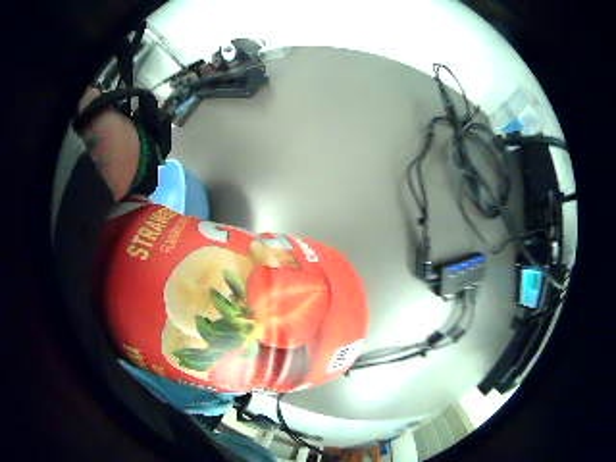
(1) Compute the norm of the vector from the surface at (372, 214) to the surface at (322, 116).
Solution: 6 in
(2) Measure the straight-line distance from the surface at (320, 102) to the surface at (374, 172).
Solution: 5 in
(3) Guess how far the surface at (322, 116) is from the lens.
Solution: 7 in
(4) Need depth of the surface at (320, 102) from the camera.
Solution: 7 in
(5) What depth does the camera see the surface at (424, 287) at?
Solution: 6 in
(6) Does the gap between the lens and the surface at (372, 214) exceed 9 in? Return a boolean.
Solution: false
(7) I'd like the distance from the camera to the surface at (426, 124).
Solution: 6 in
